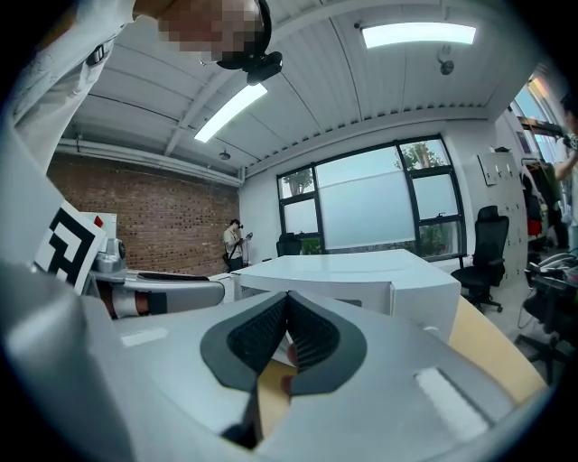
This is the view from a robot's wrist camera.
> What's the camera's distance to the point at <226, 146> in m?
2.26
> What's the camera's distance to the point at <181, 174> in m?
2.27
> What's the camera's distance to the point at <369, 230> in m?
2.20
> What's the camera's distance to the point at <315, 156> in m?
2.56
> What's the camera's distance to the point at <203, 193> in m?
2.67
